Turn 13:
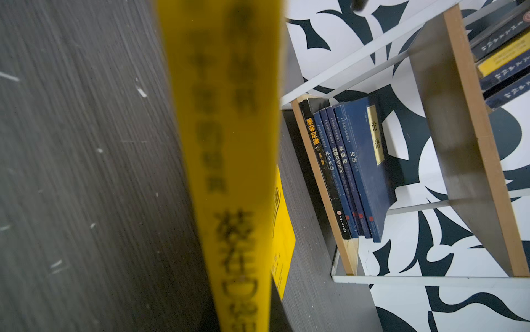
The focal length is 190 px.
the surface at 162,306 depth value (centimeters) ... 10.4
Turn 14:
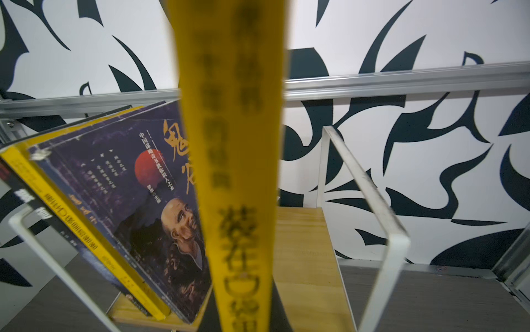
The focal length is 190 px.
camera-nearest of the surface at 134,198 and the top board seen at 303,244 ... surface at 134,198
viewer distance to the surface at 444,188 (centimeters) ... 39.5
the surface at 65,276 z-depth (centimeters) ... 18.4
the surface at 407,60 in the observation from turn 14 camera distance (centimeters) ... 30.1
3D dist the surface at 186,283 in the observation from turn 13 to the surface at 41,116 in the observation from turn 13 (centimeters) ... 11.1
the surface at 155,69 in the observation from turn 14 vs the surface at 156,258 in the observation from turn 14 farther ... surface at 155,69 in the observation from turn 14
